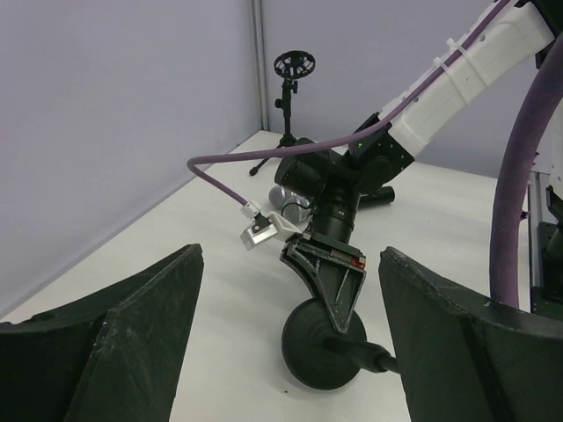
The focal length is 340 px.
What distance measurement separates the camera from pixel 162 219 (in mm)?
704

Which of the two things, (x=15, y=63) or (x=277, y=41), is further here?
(x=277, y=41)

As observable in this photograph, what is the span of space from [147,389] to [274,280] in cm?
47.1

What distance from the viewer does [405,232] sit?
2.119 ft

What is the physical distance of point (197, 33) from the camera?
2.470 ft

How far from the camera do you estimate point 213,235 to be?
65.9 centimetres

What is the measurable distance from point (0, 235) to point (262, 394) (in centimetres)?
46.3

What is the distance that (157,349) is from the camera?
0.336ft

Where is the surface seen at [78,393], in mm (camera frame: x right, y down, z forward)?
(-40, 35, 66)

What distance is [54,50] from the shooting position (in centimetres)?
51.7

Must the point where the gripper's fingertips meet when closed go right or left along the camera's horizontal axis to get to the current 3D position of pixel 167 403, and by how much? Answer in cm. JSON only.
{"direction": "left", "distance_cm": 4.0}

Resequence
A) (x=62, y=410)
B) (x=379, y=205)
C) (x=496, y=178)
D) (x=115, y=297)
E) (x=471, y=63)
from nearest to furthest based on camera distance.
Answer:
1. (x=62, y=410)
2. (x=115, y=297)
3. (x=471, y=63)
4. (x=379, y=205)
5. (x=496, y=178)

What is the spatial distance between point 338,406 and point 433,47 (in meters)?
0.73

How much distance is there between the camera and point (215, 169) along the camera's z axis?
859 mm

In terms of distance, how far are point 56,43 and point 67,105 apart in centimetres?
9.2

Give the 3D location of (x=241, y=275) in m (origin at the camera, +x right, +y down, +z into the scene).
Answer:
(-0.074, 0.107, 0.572)

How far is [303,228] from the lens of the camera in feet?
2.17

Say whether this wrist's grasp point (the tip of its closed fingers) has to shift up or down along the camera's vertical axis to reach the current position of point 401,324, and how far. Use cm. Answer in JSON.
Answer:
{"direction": "down", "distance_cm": 2.0}

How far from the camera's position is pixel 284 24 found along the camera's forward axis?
877mm

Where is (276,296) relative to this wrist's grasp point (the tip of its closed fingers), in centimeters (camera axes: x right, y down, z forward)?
(-1.5, 11.4, 38.6)

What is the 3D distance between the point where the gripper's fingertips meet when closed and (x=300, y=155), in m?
0.30

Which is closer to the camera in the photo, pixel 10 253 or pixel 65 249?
pixel 10 253

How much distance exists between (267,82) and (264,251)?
1.912ft

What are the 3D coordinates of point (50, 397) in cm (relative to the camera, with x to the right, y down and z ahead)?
(-4.2, 3.3, 6.1)

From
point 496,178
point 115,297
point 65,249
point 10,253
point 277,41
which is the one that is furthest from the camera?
point 277,41

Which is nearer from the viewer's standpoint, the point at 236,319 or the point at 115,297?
the point at 115,297

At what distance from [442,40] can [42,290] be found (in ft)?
2.98
